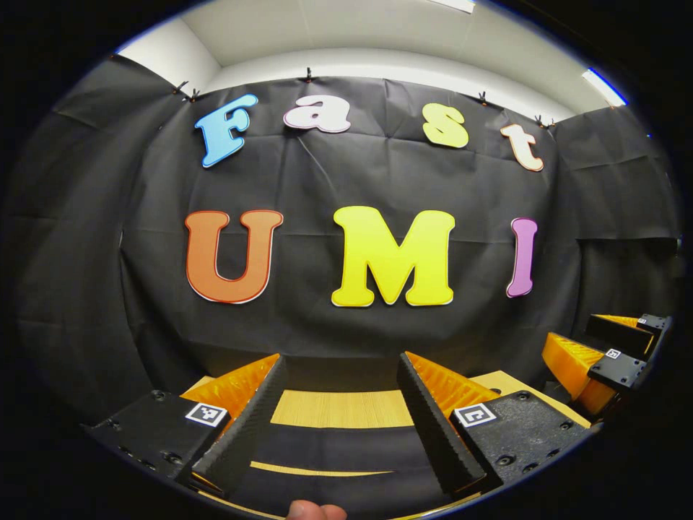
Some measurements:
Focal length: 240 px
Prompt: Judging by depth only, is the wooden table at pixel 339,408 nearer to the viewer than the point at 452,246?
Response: Yes.

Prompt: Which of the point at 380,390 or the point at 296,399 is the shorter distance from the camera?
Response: point at 296,399

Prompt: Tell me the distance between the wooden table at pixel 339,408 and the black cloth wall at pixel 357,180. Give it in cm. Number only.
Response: 66.7

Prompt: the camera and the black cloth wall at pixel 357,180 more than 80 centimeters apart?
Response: No.

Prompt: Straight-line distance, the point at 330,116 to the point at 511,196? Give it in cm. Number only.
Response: 64.0

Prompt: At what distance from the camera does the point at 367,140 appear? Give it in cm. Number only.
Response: 57.8

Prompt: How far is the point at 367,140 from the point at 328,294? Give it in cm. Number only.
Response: 49.5

